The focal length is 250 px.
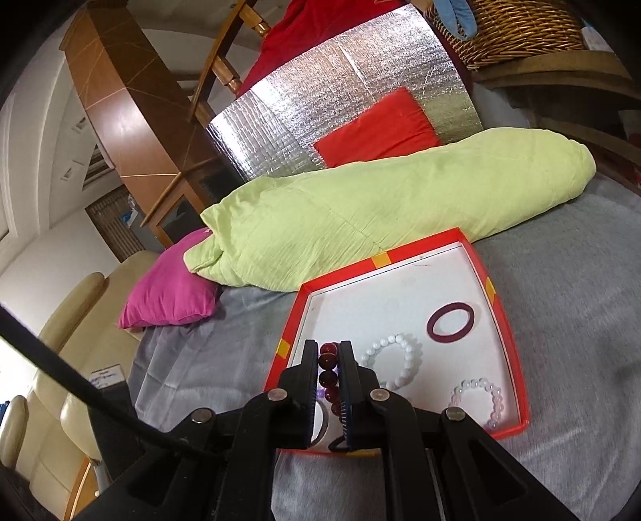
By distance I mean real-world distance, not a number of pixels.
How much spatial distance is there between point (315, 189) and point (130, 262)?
1.037 meters

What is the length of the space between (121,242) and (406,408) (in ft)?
17.018

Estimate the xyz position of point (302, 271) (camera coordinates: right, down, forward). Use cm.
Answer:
(-4.0, -1.9, 44.0)

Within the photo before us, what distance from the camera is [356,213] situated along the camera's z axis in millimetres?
365

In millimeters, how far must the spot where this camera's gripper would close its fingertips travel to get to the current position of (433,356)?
137

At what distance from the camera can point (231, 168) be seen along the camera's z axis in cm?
95.3

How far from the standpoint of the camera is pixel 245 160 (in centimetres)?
91.3

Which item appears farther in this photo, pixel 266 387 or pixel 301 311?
pixel 301 311

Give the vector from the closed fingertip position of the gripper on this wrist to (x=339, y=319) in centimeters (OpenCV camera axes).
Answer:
(1.9, 1.4, 20.8)

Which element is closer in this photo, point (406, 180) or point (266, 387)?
point (266, 387)

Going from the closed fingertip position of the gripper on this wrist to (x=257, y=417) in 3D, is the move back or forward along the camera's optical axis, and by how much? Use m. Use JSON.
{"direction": "back", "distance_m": 0.063}

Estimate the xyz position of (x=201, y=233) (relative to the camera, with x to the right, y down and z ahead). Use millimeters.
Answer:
(-405, -163, 727)

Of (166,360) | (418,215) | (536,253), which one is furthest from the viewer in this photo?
(166,360)

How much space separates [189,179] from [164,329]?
1.922 ft

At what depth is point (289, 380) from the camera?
93 mm

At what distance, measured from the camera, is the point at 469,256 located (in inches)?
10.81

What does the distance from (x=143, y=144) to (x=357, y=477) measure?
1.246 meters

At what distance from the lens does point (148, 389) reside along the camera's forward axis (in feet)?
1.639

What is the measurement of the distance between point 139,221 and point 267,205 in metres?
4.541

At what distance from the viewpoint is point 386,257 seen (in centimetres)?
34.9

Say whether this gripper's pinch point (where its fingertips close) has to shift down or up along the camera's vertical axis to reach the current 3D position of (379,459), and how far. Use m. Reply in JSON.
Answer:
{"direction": "down", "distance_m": 0.114}

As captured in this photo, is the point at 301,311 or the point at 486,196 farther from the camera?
the point at 301,311

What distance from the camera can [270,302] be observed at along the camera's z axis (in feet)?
1.655

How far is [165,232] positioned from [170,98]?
27.22 inches

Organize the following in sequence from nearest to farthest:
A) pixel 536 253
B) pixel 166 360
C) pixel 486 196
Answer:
1. pixel 536 253
2. pixel 486 196
3. pixel 166 360

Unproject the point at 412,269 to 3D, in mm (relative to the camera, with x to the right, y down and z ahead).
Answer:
(122, -19, 327)

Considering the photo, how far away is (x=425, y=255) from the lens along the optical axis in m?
0.328
